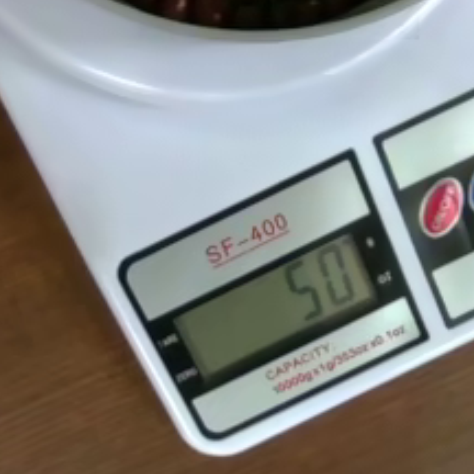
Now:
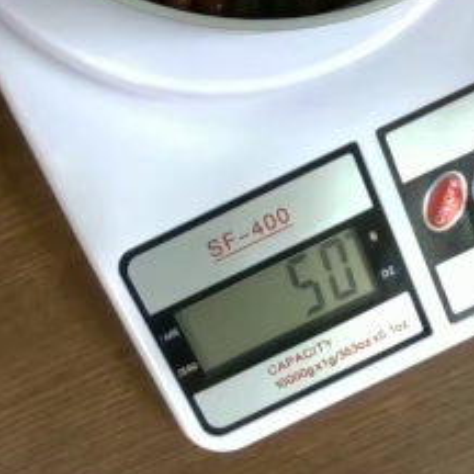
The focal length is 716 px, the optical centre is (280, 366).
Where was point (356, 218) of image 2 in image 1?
[353, 224]
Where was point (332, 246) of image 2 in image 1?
[329, 253]
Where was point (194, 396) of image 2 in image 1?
[192, 400]
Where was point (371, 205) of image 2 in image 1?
[368, 211]
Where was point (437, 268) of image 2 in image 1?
[434, 274]
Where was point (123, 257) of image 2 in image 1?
[122, 263]
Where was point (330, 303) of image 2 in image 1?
[327, 309]
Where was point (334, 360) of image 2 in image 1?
[332, 365]
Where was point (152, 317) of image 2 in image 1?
[150, 322]
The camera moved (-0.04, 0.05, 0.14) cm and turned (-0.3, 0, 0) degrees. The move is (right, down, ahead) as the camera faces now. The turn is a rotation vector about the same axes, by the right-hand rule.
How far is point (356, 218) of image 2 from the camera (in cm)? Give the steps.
Match in image 1: (353, 224)
Lens distortion: small
With the camera's turn undone = (353, 224) rotated by (0.3, 0, 0) degrees = (353, 220)
Disparity in x = 353 − 356 = -3 px, too small to triangulate
Depth by eye ≈ 18.4 cm
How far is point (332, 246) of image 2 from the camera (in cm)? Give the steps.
Match in image 1: (329, 253)
Lens distortion: small
With the camera's turn undone = (329, 253) rotated by (0.3, 0, 0) degrees = (329, 249)
Disparity in x = 329 − 332 = -3 px, too small to triangulate
Depth by eye ≈ 18.6 cm
